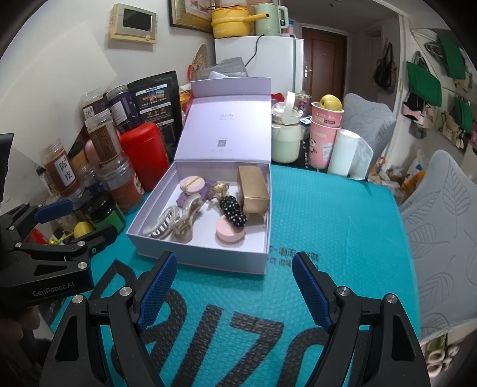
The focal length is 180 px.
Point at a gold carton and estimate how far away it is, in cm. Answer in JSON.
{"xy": [252, 186], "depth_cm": 31.5}
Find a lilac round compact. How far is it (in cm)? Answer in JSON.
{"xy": [192, 185], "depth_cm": 38.0}
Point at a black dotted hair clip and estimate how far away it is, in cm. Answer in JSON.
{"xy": [234, 211], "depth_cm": 29.9}
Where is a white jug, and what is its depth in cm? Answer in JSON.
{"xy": [286, 137], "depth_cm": 42.7}
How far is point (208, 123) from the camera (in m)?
0.427
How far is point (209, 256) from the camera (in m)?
0.248
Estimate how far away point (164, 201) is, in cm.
37.5
